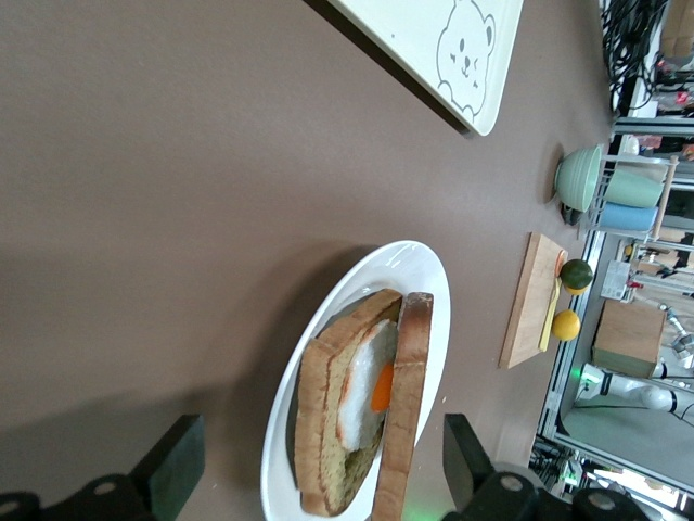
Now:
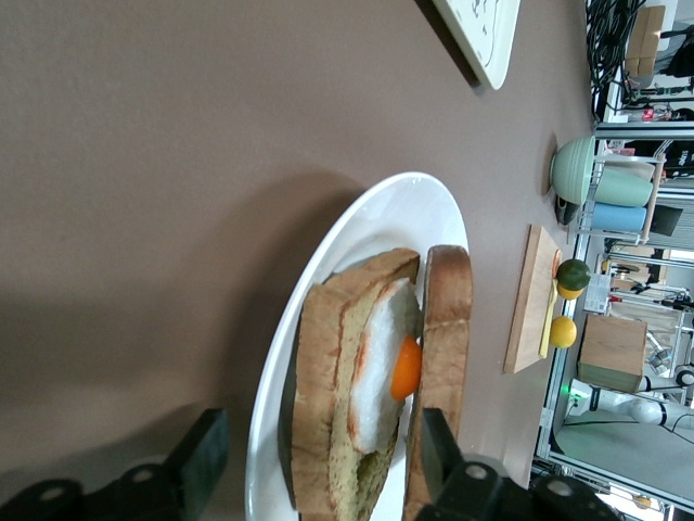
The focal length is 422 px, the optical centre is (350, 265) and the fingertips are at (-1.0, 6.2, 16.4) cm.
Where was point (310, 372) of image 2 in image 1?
[307, 399]
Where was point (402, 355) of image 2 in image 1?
[381, 380]
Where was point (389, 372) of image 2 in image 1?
[369, 394]
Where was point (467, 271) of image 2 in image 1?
[427, 325]
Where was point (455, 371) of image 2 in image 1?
[413, 399]
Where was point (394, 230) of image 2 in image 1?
[381, 279]
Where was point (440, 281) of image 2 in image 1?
[406, 333]
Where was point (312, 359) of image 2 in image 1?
[309, 391]
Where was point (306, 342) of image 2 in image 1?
[304, 379]
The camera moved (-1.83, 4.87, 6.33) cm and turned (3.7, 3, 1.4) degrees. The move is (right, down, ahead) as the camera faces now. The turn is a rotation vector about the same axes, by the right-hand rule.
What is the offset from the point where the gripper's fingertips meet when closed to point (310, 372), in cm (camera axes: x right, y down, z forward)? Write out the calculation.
Match in image 1: (307, 399)
Lens distortion: small
With the camera's turn undone = (307, 399) rotated by (-3.7, -3, -1.4) degrees = (287, 432)
Parallax in y = 432 - 372 = 60 px
Pixels from centre = 432 - 265 = 167 px
Depth = (focal length * move down - pixels from centre * move ahead) / parallax = (422 * 4.87 - 167 * 6.33) / 60 = (2055.14 - 1057.11) / 60 = 998.03 / 60 = 16.6 cm
Right of the camera = (x - centre x) * depth / focal length = (310 - 350) * 16.6 / 422 = -1.6 cm
Down from the camera = (y - centre y) * depth / focal length = (372 - 265) * 16.6 / 422 = 4.2 cm
Offset = (right, down, depth) - fingertips = (-1.6, 4.2, 16.6) - (-1.0, 6.2, 16.4) = (-0.6, -2.0, 0.2) cm
If I closed now, would that point be between the fingertips? no
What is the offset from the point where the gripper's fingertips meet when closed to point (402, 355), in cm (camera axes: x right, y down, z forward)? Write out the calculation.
Match in image 1: (381, 380)
Lens distortion: small
With the camera's turn undone = (381, 380) rotated by (-3.7, -3, -1.4) degrees = (362, 409)
Parallax in y = 409 - 355 = 54 px
Pixels from centre = 409 - 265 = 144 px
Depth = (focal length * move down - pixels from centre * move ahead) / parallax = (422 * 4.87 - 144 * 6.33) / 54 = (2055.14 - 911.52) / 54 = 1143.62 / 54 = 21.2 cm
Right of the camera = (x - centre x) * depth / focal length = (402 - 350) * 21.2 / 422 = 2.6 cm
Down from the camera = (y - centre y) * depth / focal length = (355 - 265) * 21.2 / 422 = 4.5 cm
Offset = (right, down, depth) - fingertips = (2.6, 4.5, 21.2) - (-1.0, 6.2, 16.4) = (3.6, -1.7, 4.8) cm
If I closed now, would that point be between the fingertips? no
